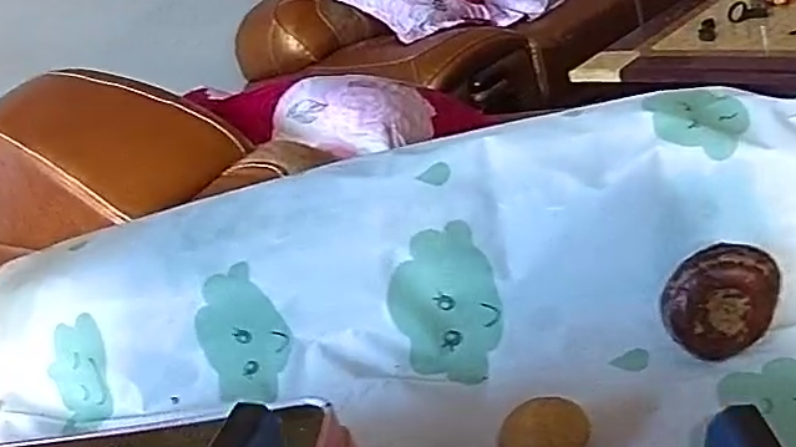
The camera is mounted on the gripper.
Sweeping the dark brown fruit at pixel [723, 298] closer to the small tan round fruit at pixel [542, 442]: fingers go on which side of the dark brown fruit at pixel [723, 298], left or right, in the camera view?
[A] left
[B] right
B
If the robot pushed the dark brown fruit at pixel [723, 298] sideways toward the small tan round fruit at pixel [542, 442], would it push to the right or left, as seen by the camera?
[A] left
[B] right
A
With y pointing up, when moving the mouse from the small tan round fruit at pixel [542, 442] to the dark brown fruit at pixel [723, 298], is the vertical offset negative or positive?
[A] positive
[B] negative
A
